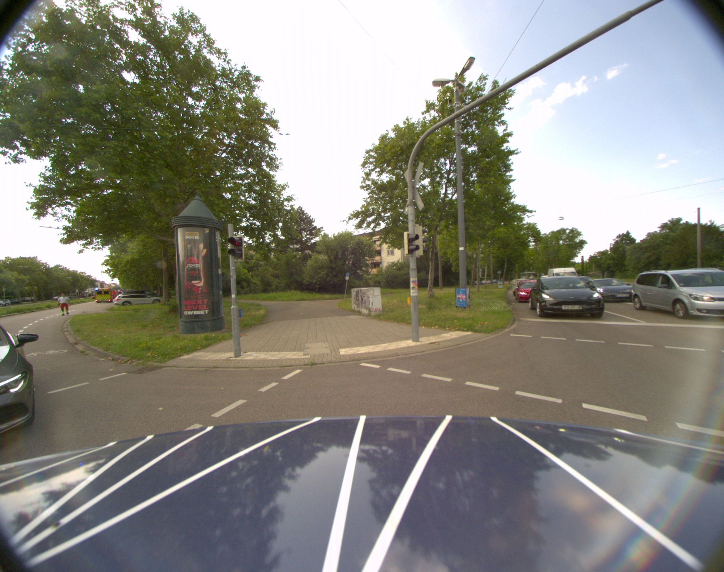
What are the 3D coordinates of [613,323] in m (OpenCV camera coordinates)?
(8.57, 1.19, 8.72)

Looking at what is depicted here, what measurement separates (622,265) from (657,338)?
87053mm

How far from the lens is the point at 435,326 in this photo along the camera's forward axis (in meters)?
9.00

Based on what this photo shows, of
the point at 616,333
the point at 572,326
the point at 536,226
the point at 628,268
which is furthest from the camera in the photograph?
the point at 628,268

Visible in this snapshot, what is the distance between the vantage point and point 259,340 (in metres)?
8.73

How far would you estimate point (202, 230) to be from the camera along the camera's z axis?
951cm

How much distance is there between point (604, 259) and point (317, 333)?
3798 inches

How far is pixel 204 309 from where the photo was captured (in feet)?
31.6

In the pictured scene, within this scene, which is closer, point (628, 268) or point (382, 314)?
point (382, 314)

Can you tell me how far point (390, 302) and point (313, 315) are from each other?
253 inches

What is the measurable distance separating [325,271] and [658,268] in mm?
62826

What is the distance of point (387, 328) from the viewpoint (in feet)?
32.2

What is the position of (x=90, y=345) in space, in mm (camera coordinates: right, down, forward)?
(-8932, 1855, 8312)

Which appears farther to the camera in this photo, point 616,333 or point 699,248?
point 699,248

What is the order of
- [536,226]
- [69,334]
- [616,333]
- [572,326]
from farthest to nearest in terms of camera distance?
[536,226] > [69,334] > [572,326] > [616,333]

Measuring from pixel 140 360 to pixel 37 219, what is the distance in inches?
575

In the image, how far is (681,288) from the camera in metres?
8.43

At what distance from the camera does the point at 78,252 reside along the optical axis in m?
18.0

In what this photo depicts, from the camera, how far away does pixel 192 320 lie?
940 cm

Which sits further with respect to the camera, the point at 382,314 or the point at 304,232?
the point at 304,232

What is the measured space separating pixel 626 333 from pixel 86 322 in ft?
78.6

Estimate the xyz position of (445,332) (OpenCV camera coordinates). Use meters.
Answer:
(2.75, 1.45, 8.46)

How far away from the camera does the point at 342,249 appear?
3295 centimetres
